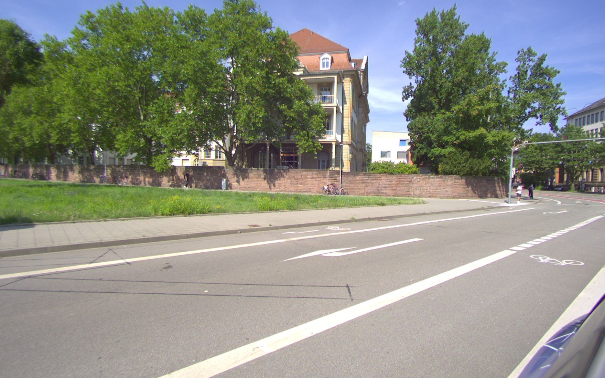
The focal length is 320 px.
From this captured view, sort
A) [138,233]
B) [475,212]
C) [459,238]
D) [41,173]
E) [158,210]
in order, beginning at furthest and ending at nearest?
1. [41,173]
2. [475,212]
3. [158,210]
4. [459,238]
5. [138,233]

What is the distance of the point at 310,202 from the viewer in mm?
18015

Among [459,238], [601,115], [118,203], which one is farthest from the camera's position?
[601,115]

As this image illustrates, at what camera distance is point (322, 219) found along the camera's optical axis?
40.5 feet

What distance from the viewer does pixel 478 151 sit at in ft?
126

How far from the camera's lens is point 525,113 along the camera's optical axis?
109ft

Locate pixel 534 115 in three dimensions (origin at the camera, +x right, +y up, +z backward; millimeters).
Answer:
(22564, 6901, -31615)

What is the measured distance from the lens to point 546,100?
31059 mm

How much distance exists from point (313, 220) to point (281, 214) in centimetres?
185

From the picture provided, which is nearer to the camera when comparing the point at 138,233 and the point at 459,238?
the point at 138,233

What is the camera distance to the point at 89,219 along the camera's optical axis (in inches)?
381

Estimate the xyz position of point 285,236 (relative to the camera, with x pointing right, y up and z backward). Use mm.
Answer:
(-483, -1306, -9186)

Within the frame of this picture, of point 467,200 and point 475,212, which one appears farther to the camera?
point 467,200

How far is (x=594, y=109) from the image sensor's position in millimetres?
78931

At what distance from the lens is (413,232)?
1041 centimetres

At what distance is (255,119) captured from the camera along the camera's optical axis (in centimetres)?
2779

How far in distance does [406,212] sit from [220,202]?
9239 millimetres

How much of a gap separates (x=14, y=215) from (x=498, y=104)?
136ft

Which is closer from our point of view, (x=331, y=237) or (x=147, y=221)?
(x=331, y=237)

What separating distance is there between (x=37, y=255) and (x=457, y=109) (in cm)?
3493

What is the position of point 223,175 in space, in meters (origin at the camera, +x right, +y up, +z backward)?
(-8.29, 1.40, -33.38)

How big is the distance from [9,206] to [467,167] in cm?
3461

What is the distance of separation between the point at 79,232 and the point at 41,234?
0.75 meters
